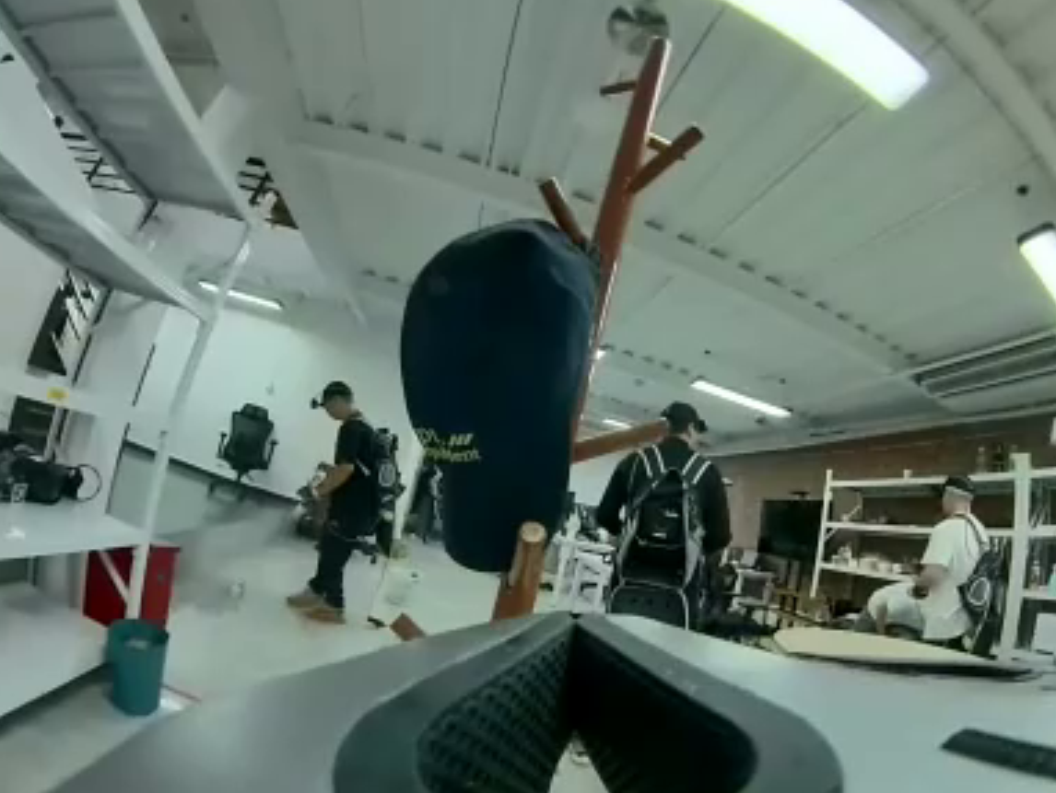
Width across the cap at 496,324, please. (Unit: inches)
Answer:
4.7 inches
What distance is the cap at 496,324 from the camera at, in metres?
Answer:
0.267 metres
